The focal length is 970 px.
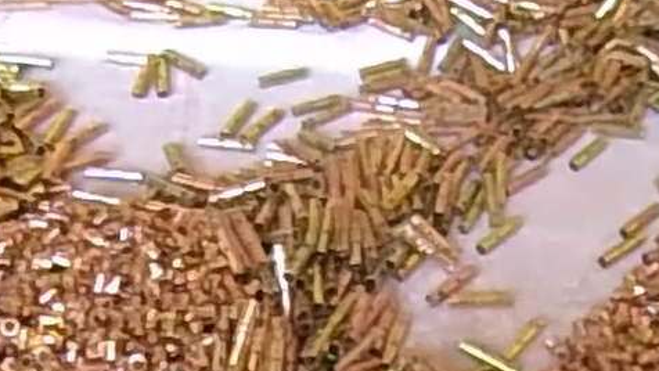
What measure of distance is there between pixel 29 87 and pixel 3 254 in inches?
7.51

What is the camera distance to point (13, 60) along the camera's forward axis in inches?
30.56

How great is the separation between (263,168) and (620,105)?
294 millimetres

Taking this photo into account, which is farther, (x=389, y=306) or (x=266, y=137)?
(x=266, y=137)

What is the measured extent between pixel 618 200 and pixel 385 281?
205mm

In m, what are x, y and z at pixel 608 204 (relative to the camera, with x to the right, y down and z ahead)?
(0.207, 0.014, 0.715)

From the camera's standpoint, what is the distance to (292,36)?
0.795 m

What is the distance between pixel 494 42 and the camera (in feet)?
2.579

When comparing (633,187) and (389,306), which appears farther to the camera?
(633,187)

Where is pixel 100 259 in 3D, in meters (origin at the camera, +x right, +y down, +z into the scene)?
(-0.132, 0.042, 0.577)

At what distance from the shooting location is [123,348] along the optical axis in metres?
0.534

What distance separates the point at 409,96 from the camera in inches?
29.86

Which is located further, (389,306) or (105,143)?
(105,143)

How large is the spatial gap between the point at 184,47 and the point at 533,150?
291 millimetres

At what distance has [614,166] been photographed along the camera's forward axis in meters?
0.732

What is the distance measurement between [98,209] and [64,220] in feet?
0.079

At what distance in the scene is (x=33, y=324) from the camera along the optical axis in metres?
0.559

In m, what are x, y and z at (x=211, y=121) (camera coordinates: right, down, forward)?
(-0.089, -0.049, 0.739)

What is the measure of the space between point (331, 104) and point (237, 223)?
17.6cm

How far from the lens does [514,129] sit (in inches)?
28.84

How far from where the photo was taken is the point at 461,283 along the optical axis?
630mm
